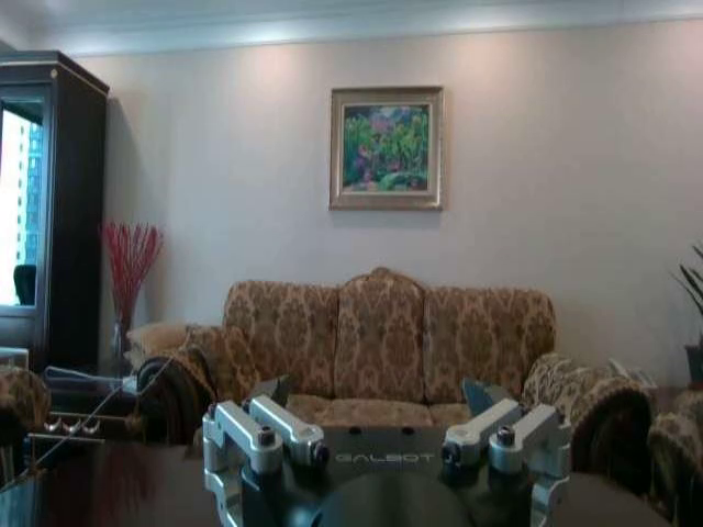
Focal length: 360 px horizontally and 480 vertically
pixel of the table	99,483
